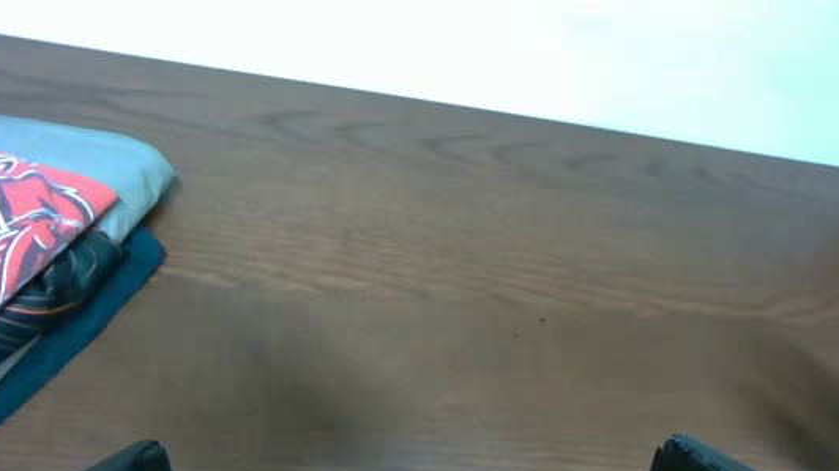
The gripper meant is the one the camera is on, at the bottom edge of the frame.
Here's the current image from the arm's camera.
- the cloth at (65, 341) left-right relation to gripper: left
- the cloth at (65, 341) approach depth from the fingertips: 24 cm
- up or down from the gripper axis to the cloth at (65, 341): down
